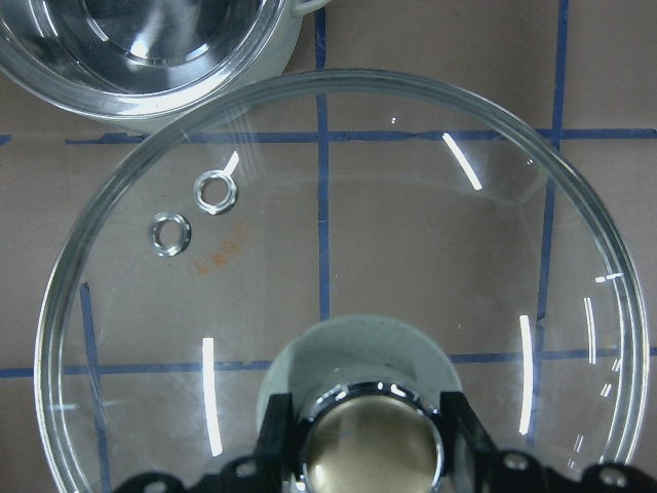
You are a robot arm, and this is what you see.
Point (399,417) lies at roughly 13.5 cm from the camera.
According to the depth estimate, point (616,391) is 20.6 cm from the camera.
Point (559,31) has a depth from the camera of 46.3 cm.
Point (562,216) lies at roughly 49.7 cm from the camera.
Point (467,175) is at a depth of 48.4 cm.
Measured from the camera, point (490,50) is 46.4 cm away.
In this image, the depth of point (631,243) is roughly 50.6 cm.
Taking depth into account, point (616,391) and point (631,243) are 36.4 cm apart.
